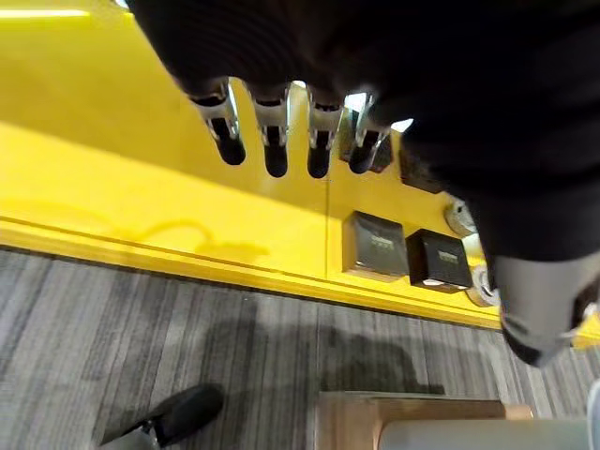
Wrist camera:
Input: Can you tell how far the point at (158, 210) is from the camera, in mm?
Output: ~384 mm.
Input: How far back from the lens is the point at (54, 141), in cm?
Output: ~36.6 cm.
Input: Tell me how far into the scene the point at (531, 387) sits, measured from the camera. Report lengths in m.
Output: ~0.808 m.
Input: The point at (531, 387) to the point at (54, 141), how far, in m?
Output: ~1.156 m.
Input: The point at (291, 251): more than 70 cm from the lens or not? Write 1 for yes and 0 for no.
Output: 0
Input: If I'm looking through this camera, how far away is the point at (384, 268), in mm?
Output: ~462 mm.
